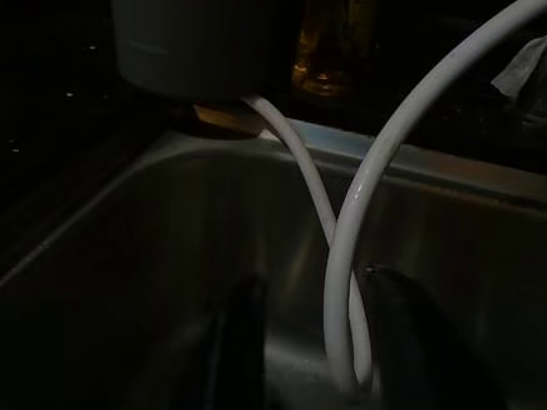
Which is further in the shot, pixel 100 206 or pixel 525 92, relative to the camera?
pixel 525 92

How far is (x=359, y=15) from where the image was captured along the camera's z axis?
0.34m

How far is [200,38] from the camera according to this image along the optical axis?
314 millimetres

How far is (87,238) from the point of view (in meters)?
0.28

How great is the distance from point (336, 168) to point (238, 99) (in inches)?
3.29

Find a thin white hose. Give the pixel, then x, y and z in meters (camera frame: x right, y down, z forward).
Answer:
(340, 296), at (0.028, 0.038, 0.208)

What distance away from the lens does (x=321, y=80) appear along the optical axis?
370mm

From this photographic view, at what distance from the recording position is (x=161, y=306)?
0.36 m

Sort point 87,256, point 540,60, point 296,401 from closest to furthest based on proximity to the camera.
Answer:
point 87,256, point 540,60, point 296,401

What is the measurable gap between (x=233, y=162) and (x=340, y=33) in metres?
0.12

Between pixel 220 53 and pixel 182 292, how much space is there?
0.565 ft

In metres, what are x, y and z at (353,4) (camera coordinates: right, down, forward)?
(0.053, -0.134, 0.336)

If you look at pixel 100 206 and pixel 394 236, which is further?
pixel 394 236

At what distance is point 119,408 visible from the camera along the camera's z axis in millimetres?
342

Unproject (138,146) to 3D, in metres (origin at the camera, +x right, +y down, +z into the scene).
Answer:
(-0.088, -0.039, 0.329)

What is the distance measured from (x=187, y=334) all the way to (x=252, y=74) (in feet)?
0.67

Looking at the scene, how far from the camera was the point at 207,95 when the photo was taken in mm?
334

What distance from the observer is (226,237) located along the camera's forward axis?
0.36 meters
